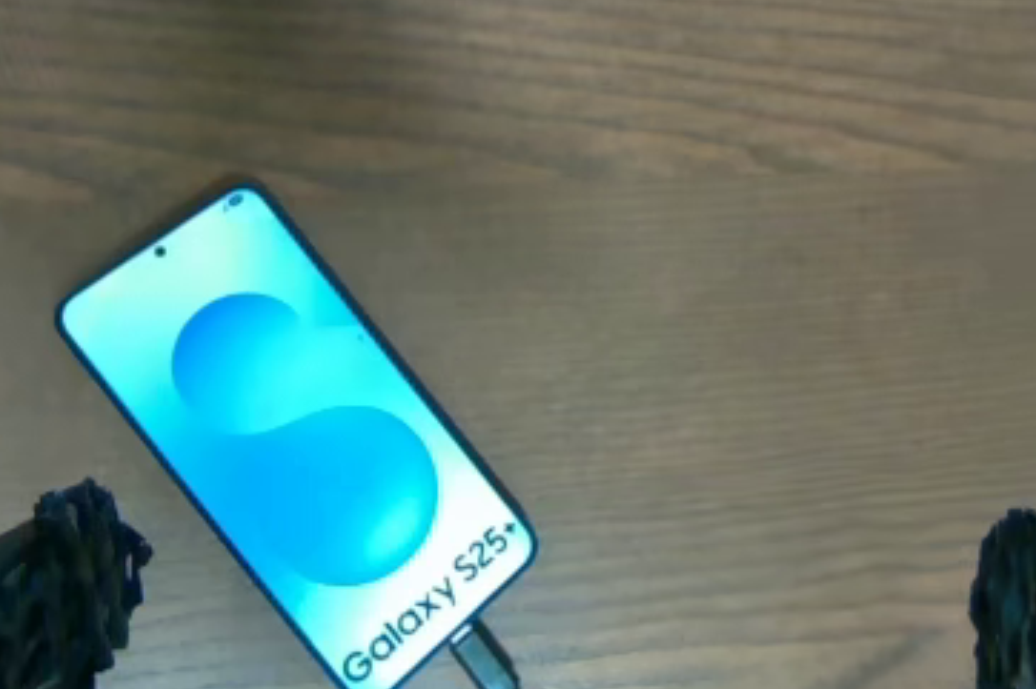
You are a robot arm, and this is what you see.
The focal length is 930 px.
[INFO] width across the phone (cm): 8
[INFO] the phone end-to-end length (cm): 16
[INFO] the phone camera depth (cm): 29
